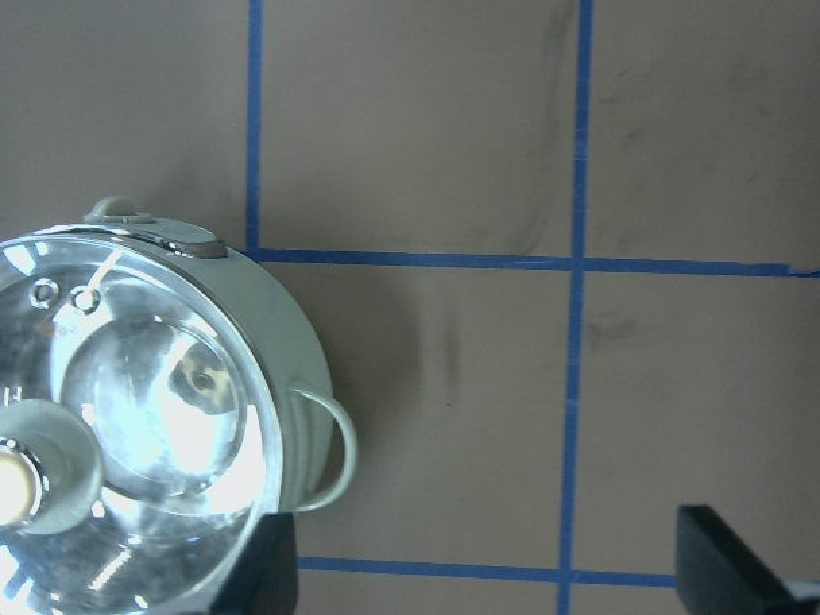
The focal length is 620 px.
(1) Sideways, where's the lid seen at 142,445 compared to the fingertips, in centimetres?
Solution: Left 21.0 centimetres
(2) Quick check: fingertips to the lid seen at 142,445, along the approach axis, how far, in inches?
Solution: 10.0 inches
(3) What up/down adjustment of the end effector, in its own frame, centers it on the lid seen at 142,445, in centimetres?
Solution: Down 6.9 centimetres
